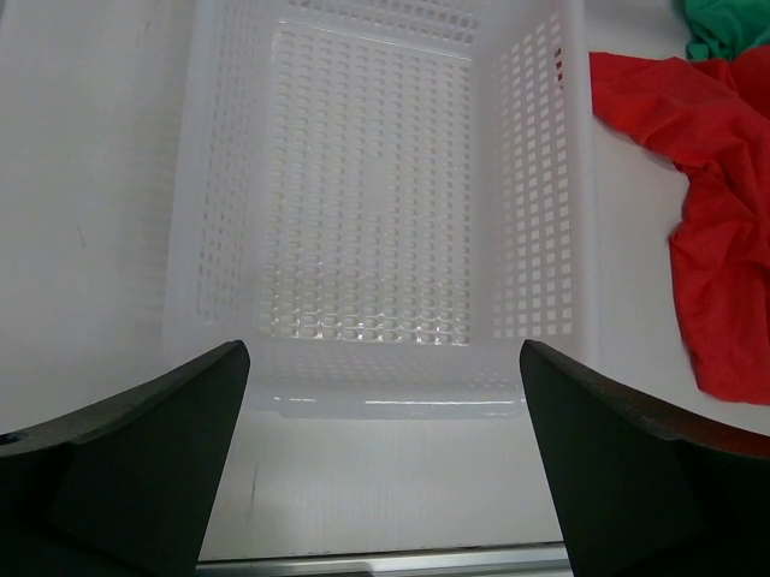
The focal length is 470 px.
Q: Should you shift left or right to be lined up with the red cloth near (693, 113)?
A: right
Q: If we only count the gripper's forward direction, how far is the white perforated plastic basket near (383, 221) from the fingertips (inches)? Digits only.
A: 8.2
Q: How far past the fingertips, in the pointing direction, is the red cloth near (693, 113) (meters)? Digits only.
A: 0.323
